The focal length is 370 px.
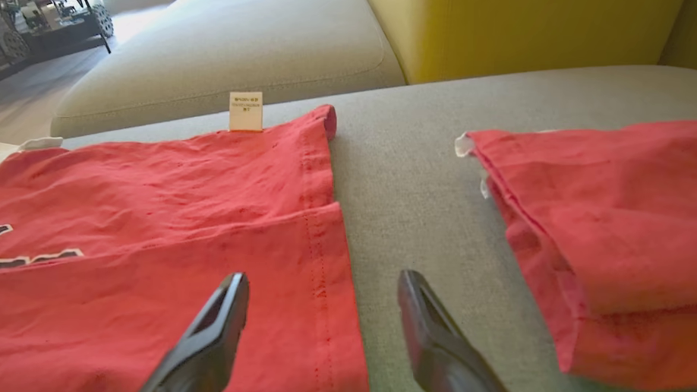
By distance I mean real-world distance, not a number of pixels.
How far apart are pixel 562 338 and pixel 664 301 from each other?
3.8 centimetres

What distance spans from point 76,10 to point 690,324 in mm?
3400

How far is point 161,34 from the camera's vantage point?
74.4 cm

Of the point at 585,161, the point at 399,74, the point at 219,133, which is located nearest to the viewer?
the point at 585,161

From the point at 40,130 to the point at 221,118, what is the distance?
1570mm

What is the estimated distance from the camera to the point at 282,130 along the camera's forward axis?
0.942ft

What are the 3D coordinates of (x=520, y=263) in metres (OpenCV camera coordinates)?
(0.075, 0.030, 0.166)

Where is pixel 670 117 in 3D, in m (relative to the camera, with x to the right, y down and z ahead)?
(0.228, -0.055, 0.288)

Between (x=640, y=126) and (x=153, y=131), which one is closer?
(x=640, y=126)

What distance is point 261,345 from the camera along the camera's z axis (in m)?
0.139

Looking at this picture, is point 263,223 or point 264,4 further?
point 264,4

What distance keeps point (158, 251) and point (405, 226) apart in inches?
4.97

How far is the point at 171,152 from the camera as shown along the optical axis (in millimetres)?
283

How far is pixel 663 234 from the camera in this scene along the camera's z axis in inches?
4.56

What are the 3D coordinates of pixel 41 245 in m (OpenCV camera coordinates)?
(-0.182, 0.028, 0.203)

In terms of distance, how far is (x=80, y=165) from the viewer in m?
0.270

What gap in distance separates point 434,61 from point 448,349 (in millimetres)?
519

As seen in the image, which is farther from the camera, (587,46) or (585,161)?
(587,46)

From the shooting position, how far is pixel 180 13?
2.969 ft

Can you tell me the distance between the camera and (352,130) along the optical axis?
29.6cm

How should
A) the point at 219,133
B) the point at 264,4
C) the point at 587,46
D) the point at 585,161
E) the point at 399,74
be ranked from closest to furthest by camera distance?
1. the point at 585,161
2. the point at 219,133
3. the point at 587,46
4. the point at 399,74
5. the point at 264,4

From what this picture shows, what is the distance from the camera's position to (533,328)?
15.0 centimetres

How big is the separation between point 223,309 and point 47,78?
2.585m
